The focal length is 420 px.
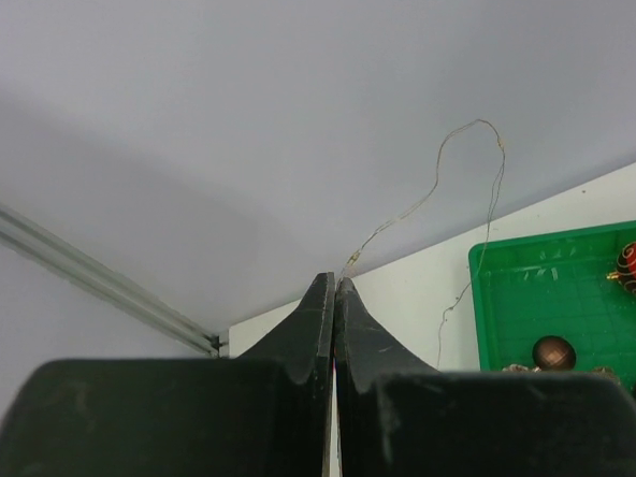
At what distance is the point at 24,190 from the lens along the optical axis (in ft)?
1.669

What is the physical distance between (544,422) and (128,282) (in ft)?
2.304

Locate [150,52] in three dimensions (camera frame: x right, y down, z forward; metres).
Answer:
(-0.163, -0.183, 0.411)

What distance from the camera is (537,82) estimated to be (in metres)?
0.497

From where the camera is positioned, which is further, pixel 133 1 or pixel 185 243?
pixel 185 243

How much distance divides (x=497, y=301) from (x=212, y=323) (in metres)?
0.496

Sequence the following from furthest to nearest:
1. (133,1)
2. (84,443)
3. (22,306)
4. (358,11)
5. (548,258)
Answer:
(548,258) → (22,306) → (358,11) → (133,1) → (84,443)

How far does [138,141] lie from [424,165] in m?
0.364

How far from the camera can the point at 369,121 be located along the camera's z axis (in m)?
0.507

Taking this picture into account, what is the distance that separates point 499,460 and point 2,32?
50.1 centimetres

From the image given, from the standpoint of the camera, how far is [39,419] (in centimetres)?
3.2

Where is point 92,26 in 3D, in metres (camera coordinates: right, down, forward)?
(-0.207, -0.195, 0.386)

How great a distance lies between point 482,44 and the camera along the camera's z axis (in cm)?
45.2

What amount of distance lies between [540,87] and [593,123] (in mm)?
120

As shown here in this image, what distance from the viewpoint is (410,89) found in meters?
0.482

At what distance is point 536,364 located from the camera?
1.650 feet

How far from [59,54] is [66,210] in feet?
0.691

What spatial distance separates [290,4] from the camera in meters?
0.397

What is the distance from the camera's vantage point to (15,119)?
17.37 inches

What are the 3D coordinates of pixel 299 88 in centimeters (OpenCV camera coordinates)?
(-2.1, -16.6, 46.2)

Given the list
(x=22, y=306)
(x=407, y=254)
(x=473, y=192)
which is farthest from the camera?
(x=407, y=254)

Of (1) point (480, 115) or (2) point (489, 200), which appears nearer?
(1) point (480, 115)

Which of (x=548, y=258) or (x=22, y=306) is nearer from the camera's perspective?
(x=22, y=306)
